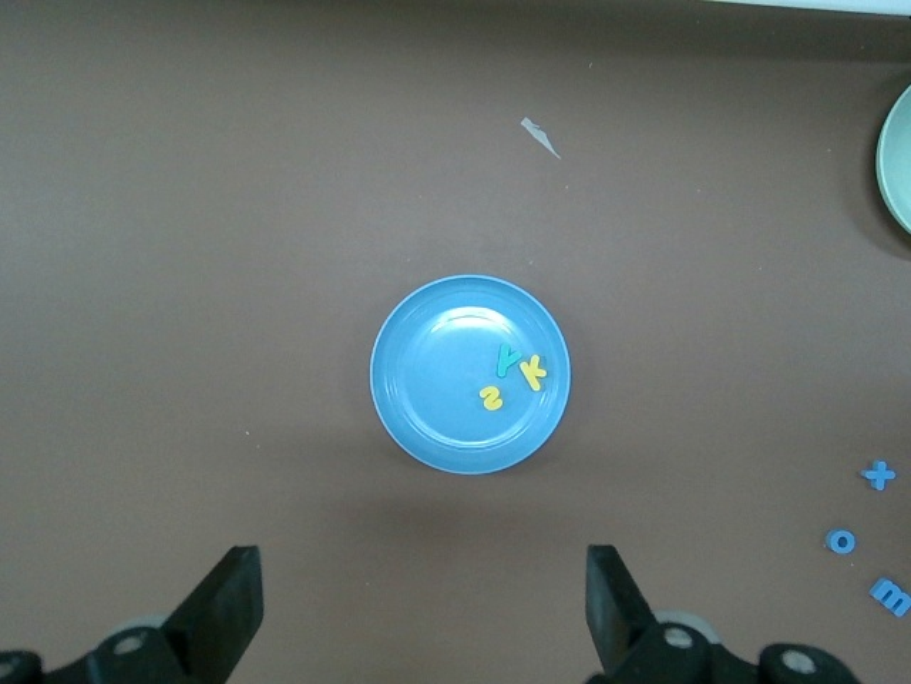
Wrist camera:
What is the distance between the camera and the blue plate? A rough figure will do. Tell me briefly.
Approximately 56 cm.
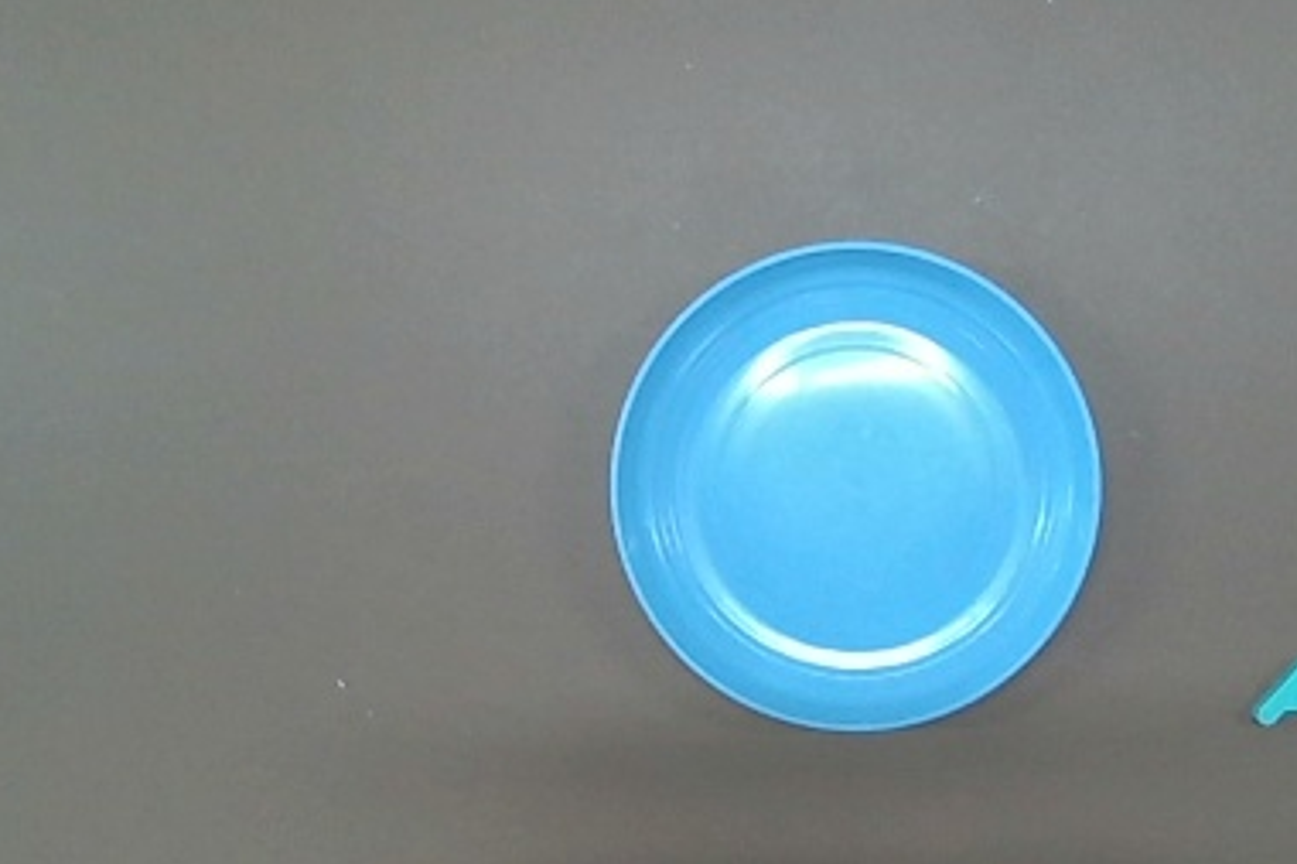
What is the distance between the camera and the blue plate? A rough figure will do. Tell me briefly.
Approximately 55 cm.
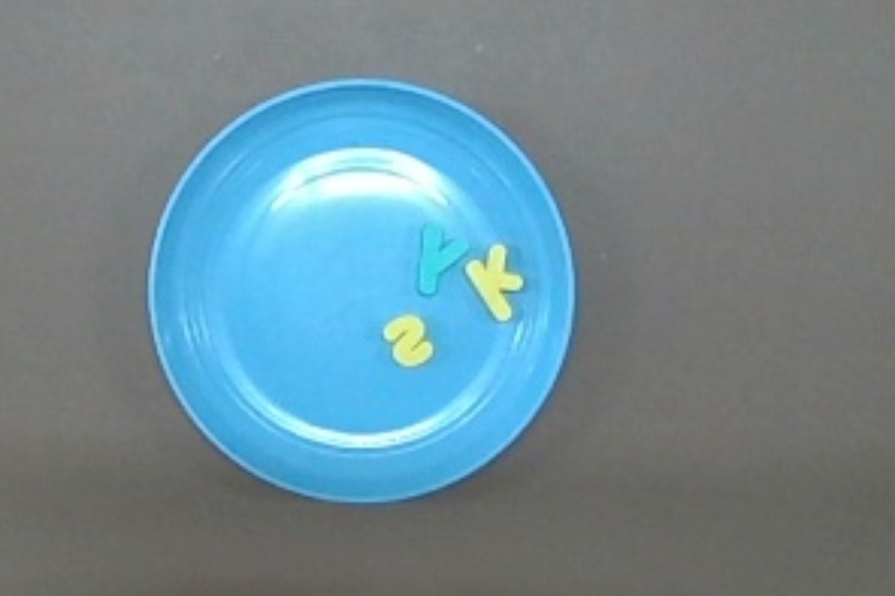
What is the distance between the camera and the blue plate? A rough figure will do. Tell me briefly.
Approximately 56 cm.
